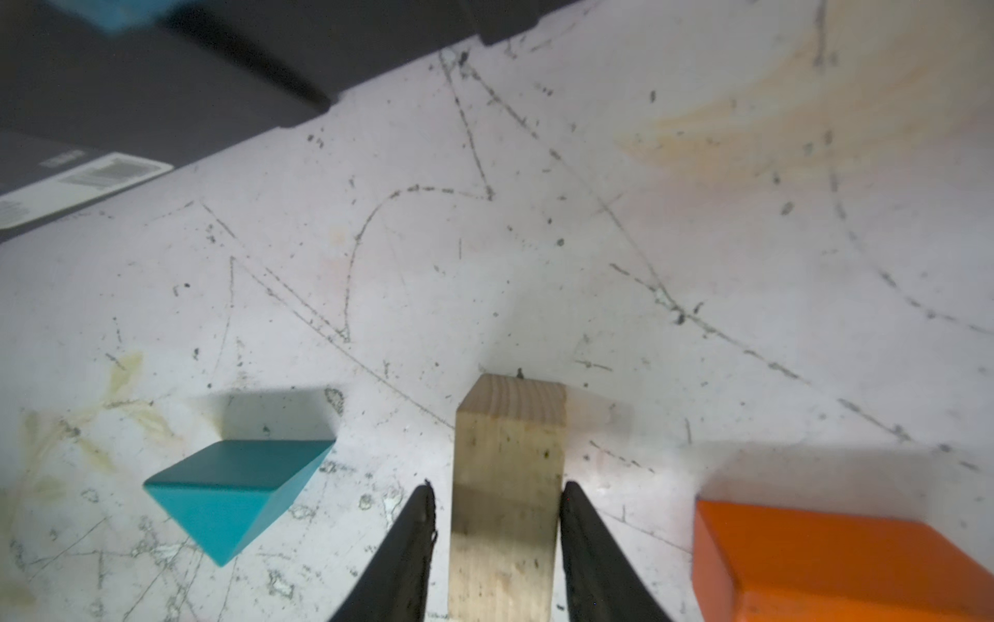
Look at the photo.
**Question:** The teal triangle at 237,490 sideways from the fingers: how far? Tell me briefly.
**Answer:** My estimate is 82 millimeters to the left.

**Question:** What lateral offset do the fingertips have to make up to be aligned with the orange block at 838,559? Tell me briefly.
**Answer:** 88 millimeters to the right, approximately.

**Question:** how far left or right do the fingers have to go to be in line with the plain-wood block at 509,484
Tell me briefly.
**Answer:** About 4 millimeters to the right, I think.

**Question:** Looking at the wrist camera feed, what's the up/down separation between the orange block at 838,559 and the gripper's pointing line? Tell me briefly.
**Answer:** Approximately 6 millimeters down.

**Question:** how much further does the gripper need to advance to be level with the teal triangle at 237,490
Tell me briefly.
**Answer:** Approx. 12 millimeters.

